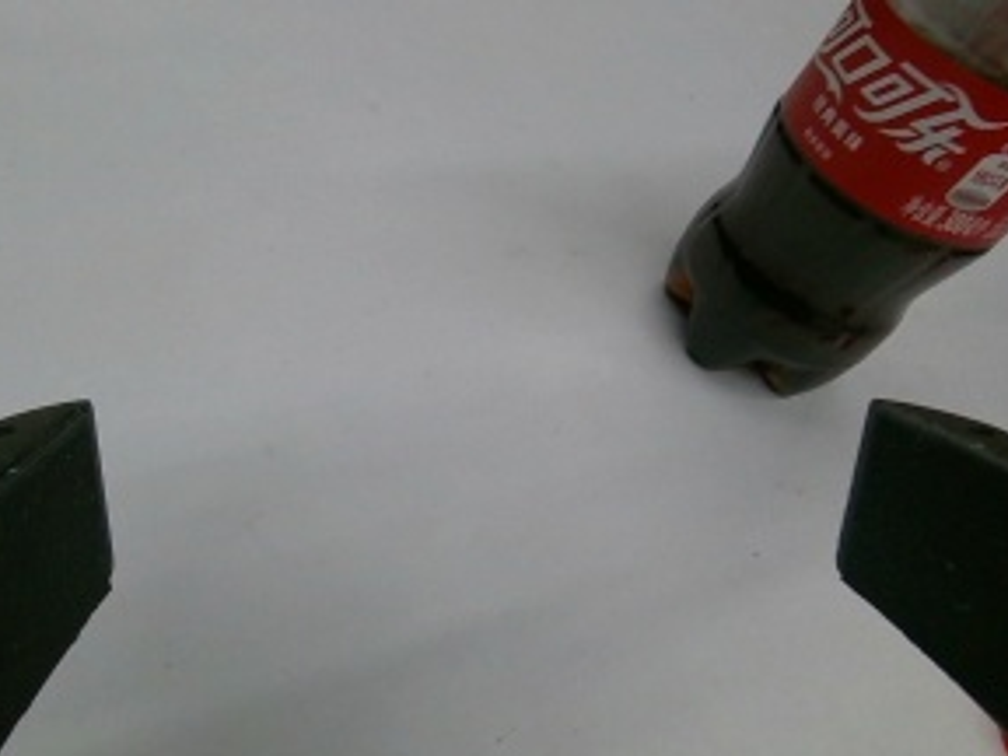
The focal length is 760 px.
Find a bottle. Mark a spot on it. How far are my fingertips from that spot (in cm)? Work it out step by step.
Where the fingertips would meet: pixel (488, 470), depth ≈ 11.4 cm
Bottle: pixel (957, 99), depth ≈ 14.8 cm
Ahead = object depth − fingertip depth = 14.8 − 11.4 = 3.4 cm
Right of the fingertips ≈ 9.5 cm
Down from the fingertips ≈ -7.1 cm
Straight-line distance = √(ahead² + right² + down²) = √(3.4² + 9.5² + (-7.1)²) = 12.3 cm
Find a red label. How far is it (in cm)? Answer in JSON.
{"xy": [936, 148], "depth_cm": 15.5}
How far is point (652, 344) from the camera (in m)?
0.222
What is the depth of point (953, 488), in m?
0.081
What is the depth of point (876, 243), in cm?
17.4
